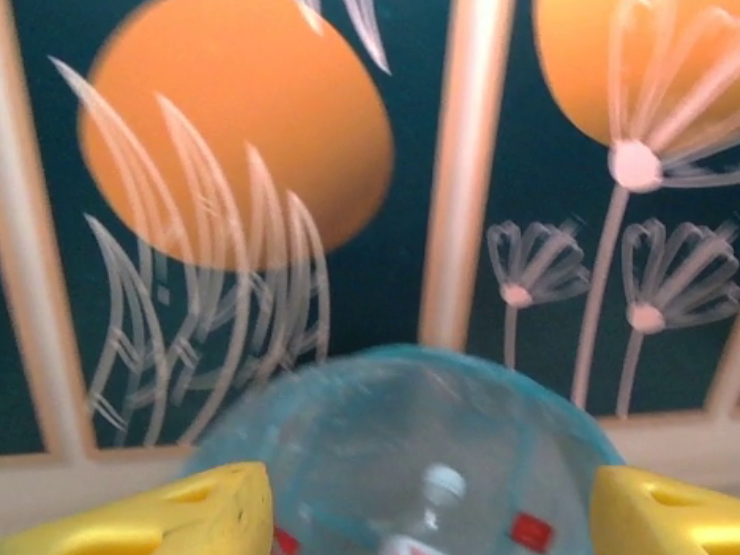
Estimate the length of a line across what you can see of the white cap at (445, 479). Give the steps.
True size ≈ 3.6 cm
Edge pixels: (425, 471), (466, 488)
Size in the image = √((466 − 425)² + (488 − 471)²) = 44 px
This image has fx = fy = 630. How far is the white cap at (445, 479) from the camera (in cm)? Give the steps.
Depth = focal length × true size ÷ size in the image = 630 × 3.6 ÷ 44 = 51.5 cm
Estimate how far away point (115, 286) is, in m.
0.52
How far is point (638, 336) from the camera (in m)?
0.65
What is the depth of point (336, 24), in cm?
45.6
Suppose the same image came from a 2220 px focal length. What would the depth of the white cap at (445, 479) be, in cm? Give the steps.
Depth = focal length × true size ÷ size in the image = 2220 × 3.6 ÷ 44 = 181.6 cm
